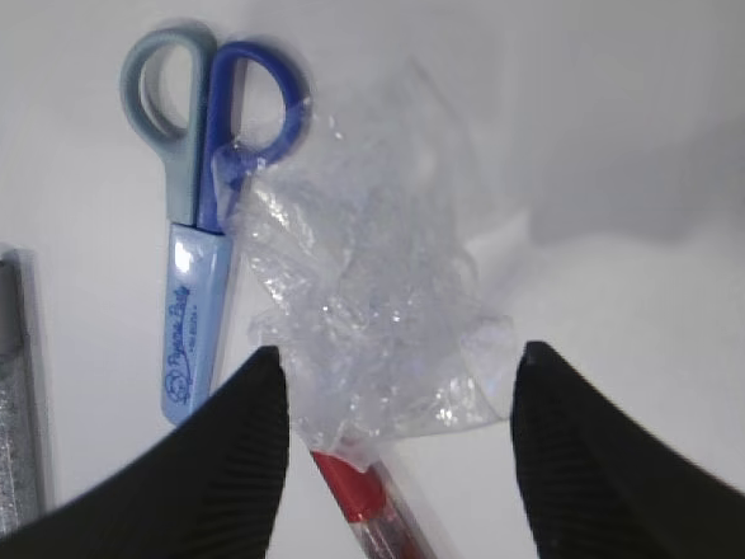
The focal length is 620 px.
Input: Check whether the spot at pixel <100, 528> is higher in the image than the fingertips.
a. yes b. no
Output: b
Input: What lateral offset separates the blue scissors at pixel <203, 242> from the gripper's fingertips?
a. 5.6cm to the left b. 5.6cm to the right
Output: a
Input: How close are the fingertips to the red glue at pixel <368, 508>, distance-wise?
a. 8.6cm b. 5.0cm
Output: a
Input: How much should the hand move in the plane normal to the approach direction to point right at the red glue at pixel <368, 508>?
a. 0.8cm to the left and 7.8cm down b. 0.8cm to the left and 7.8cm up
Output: a
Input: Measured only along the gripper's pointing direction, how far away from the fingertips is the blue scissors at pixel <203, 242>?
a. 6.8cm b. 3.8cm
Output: a
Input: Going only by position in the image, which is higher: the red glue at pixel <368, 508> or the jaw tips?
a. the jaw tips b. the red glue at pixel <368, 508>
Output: a
